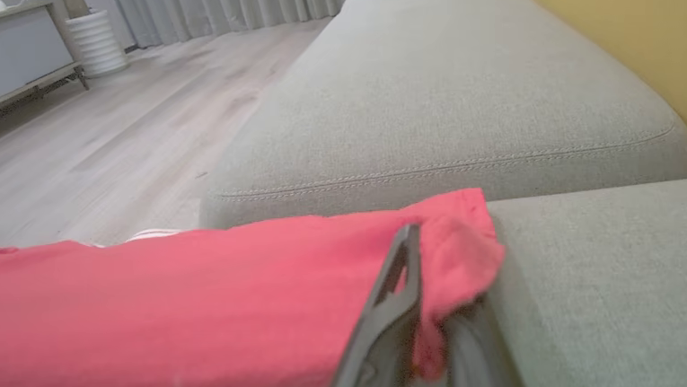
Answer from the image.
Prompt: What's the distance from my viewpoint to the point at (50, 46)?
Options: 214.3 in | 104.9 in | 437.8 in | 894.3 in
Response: 104.9 in

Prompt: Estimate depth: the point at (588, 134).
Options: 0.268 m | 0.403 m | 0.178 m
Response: 0.403 m

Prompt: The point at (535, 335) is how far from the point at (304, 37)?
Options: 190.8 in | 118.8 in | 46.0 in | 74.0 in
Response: 118.8 in

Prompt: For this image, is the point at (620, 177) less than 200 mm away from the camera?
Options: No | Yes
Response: No

